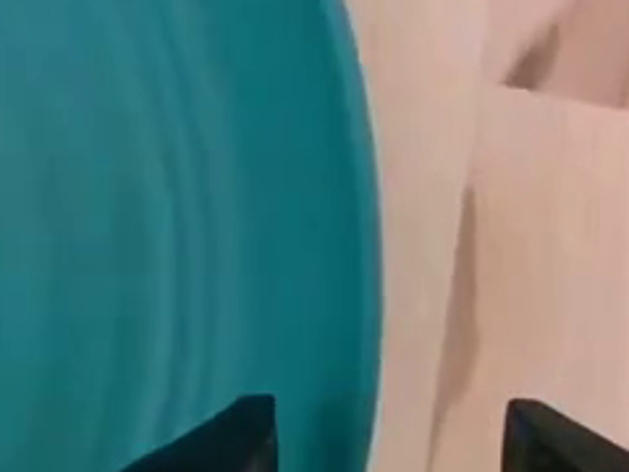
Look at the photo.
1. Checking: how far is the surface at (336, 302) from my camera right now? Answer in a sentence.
The distance between the lens and the surface at (336, 302) is 15.1 centimetres.
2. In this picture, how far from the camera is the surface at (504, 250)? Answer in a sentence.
The camera depth at the surface at (504, 250) is 16.7 centimetres.
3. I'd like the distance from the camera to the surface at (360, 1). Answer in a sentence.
From the lens, the surface at (360, 1) is about 16.3 centimetres away.
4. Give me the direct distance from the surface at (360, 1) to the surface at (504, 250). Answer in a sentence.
The straight-line distance between the surface at (360, 1) and the surface at (504, 250) is 5.5 centimetres.
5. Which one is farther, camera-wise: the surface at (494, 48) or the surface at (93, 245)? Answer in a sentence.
Of the pair the surface at (494, 48) and the surface at (93, 245), the one farther out is the surface at (494, 48).
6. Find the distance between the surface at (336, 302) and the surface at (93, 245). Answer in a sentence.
Going straight from the surface at (336, 302) to the surface at (93, 245) covers 4.4 centimetres.
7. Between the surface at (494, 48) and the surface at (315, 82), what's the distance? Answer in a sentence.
The surface at (494, 48) and the surface at (315, 82) sit about 3.9 centimetres from each other.
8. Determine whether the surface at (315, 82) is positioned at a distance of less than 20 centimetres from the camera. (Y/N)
Y
